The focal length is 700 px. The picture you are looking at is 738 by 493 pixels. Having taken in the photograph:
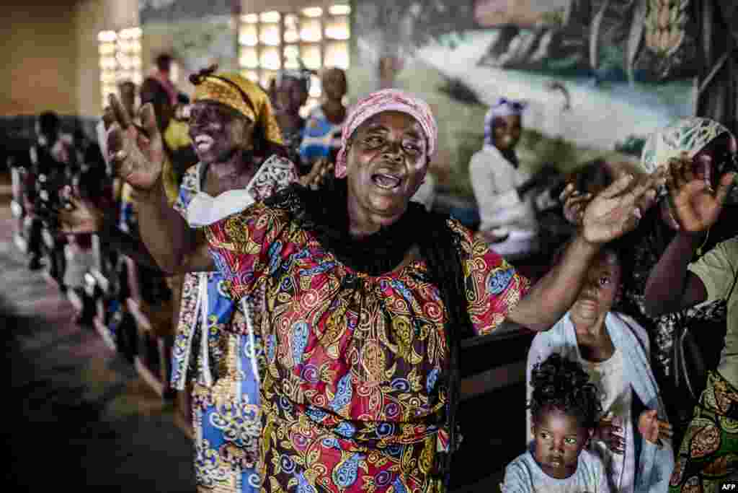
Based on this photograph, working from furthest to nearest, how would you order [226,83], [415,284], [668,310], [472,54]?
[472,54] → [226,83] → [668,310] → [415,284]

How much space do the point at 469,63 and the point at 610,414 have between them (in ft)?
13.5

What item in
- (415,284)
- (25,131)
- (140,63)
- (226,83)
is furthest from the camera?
(25,131)

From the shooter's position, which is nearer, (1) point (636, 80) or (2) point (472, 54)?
(1) point (636, 80)

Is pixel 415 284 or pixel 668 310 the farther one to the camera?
pixel 668 310

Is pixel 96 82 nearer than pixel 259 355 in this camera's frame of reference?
No

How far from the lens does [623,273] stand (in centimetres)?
226

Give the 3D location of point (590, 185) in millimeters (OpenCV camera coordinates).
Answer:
(1461, -399, 4602)

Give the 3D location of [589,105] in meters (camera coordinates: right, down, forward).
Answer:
(1.48, -0.94, 4.67)

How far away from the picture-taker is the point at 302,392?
1495 mm

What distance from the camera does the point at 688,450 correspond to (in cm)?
221

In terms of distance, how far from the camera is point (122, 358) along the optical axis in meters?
4.80

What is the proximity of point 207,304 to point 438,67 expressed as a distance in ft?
14.3

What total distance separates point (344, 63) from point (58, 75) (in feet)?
34.5

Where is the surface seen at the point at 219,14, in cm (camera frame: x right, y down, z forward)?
(-206, -320, 962)

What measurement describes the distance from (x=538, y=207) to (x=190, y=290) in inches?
128

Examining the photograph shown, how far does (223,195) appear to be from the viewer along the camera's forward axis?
2301 mm

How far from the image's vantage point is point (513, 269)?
1.58m

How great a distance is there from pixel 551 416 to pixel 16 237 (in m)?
8.08

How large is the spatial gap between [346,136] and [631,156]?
3.23 m

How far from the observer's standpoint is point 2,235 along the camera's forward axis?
29.0 feet

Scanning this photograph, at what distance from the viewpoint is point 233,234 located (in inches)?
61.4

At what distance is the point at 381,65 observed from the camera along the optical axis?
22.2 feet
